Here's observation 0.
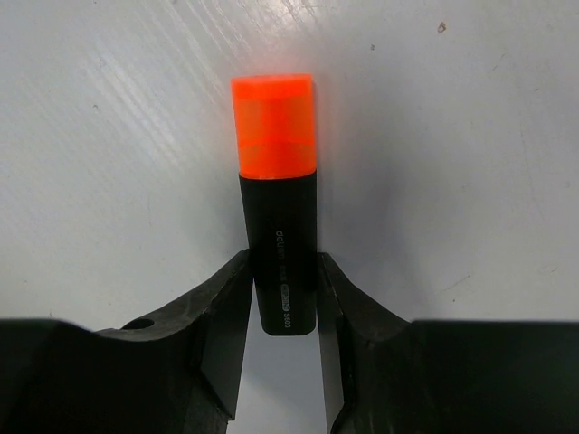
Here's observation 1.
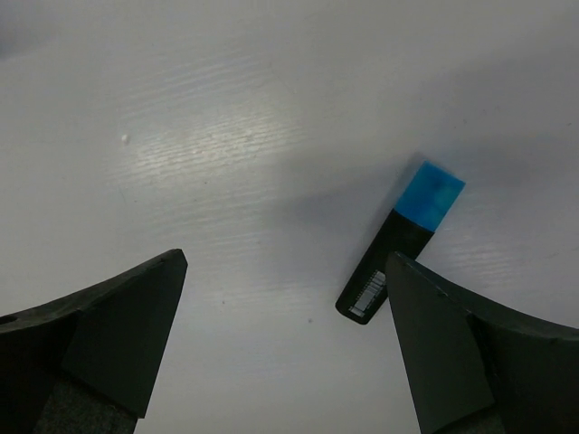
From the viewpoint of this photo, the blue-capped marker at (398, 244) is 203mm away.
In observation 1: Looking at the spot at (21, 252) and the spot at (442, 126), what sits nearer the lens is the spot at (442, 126).
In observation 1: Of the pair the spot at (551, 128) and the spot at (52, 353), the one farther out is the spot at (551, 128).
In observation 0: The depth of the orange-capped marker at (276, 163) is 118mm.
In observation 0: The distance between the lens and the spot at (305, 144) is 120mm.
